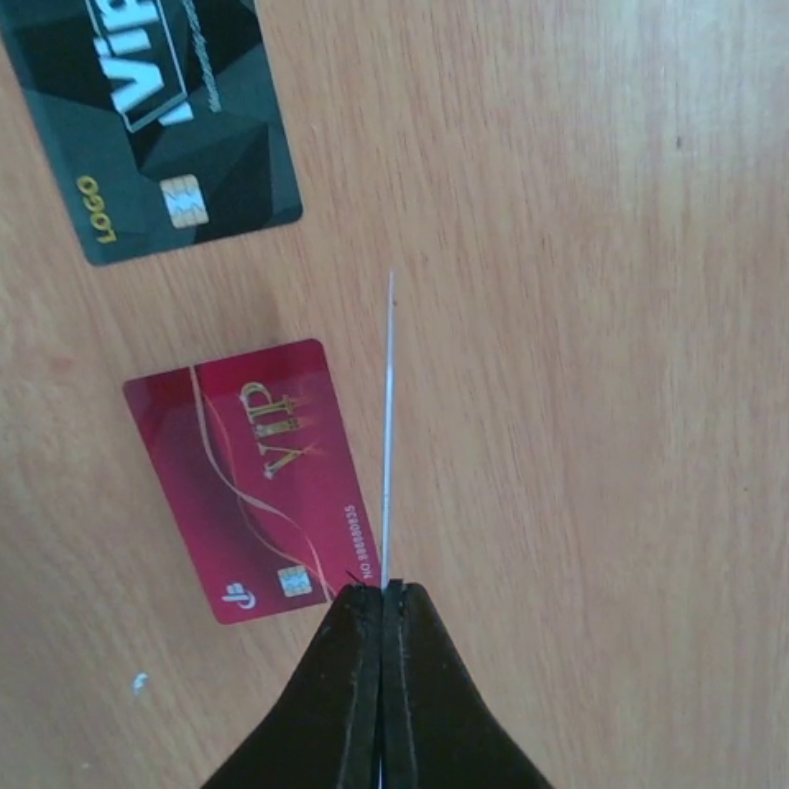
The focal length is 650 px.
Query: From the camera, how far is the red VIP card at (242, 431)? [mm] Tell me briefly.
Result: 176mm.
Query: In the real world, how wide is the red VIP card at (242, 431)? [mm] Tell me briefly.
Result: Around 53mm across.
